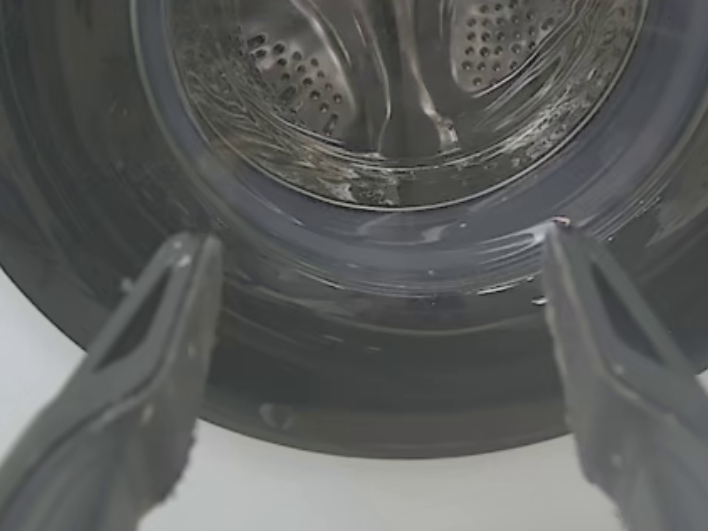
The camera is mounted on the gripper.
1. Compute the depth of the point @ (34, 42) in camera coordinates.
0.377 metres
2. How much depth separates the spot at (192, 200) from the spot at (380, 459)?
0.107 metres
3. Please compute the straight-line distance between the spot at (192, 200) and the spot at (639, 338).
0.393 metres
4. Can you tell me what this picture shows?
Two grey gripper fingers reach toward the round, dark-rimmed front of what looks like a front-loading washing machine, with a shiny perforated metal drum visible inside.
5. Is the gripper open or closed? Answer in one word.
Open
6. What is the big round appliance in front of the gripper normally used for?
It is normally used for washing clothes.
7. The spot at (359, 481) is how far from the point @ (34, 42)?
0.346 metres
